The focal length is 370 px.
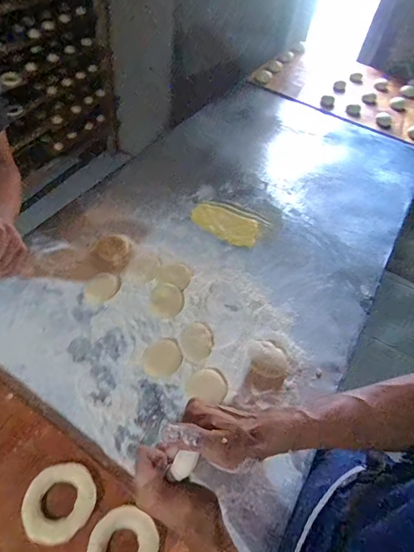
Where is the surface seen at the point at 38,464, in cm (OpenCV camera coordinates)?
(-21.3, 23.7, 48.2)

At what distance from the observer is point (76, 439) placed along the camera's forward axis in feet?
1.69

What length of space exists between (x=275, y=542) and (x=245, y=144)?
0.85 meters

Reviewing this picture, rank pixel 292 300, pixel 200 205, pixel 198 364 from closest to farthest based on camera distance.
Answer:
pixel 198 364, pixel 292 300, pixel 200 205

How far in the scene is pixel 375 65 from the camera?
1.41m

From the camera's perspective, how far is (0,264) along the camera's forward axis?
45.7 centimetres

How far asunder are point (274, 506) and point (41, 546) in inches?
11.13

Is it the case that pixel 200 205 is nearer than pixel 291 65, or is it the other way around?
pixel 200 205

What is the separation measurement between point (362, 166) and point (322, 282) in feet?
1.55

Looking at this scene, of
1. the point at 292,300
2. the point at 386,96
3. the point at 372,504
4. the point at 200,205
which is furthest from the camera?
the point at 386,96

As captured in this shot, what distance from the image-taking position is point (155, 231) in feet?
2.49

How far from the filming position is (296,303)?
0.68 m

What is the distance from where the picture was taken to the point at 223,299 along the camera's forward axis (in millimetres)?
675

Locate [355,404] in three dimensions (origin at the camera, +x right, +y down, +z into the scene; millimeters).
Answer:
(160, 138, 410)

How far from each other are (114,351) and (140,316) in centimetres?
7.2

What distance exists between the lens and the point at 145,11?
85.5cm

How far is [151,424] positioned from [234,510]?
0.15m

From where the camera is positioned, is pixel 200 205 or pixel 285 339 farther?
pixel 200 205

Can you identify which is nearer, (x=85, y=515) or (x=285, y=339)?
(x=85, y=515)

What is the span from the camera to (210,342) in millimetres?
621

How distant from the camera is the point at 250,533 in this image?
0.49 meters

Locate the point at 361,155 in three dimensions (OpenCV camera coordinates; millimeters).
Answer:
(446, -351, 1048)

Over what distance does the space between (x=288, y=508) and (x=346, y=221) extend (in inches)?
22.92
